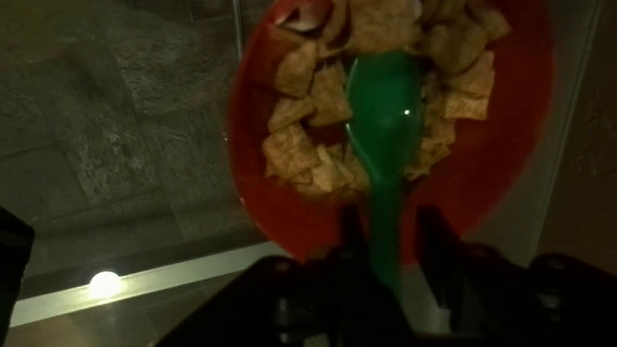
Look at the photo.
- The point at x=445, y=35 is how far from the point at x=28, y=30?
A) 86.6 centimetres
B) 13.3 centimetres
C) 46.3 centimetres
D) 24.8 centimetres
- A
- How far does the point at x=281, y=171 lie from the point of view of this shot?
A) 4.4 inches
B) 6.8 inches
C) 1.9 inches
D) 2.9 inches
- B
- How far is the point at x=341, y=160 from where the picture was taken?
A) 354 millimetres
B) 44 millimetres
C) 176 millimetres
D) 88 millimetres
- C
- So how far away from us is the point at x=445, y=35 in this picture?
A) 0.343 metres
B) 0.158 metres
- B
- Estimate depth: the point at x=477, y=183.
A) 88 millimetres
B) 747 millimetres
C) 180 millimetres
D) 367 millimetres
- C
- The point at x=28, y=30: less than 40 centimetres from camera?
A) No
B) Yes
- A
